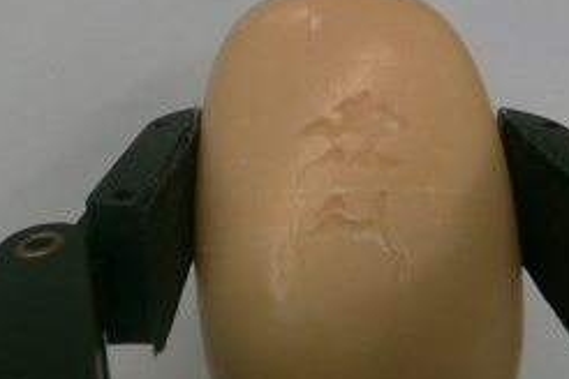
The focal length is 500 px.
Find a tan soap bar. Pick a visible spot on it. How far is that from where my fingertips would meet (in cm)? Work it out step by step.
Where the fingertips would meet: at (339, 149), depth ≈ 11.4 cm
Tan soap bar: at (355, 248), depth ≈ 7.4 cm
Ahead = object depth − fingertip depth = 7.4 − 11.4 = -4.0 cm
Right of the fingertips ≈ -0.1 cm
Down from the fingertips ≈ 1.2 cm
Straight-line distance = √(ahead² + right² + down²) = √((-4.0)² + (-0.1)² + 1.2²) = 4.2 cm
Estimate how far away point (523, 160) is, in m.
0.087
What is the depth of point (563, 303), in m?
0.077
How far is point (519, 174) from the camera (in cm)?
8.9
